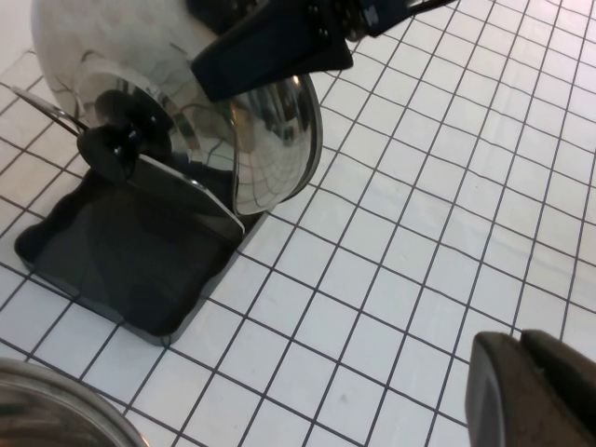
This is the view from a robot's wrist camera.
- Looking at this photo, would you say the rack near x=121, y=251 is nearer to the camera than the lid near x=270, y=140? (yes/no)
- no
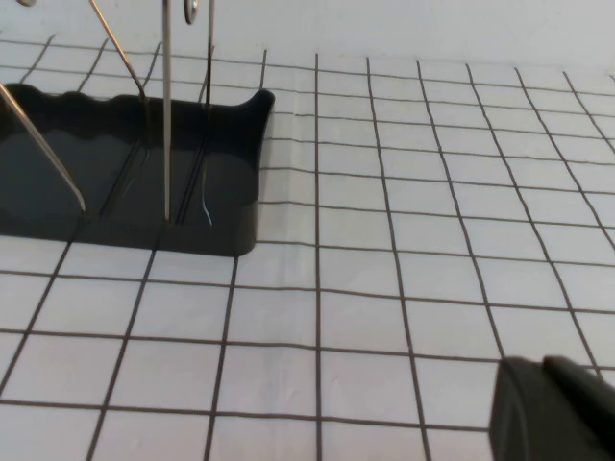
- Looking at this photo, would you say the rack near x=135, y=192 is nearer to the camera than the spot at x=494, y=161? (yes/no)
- yes
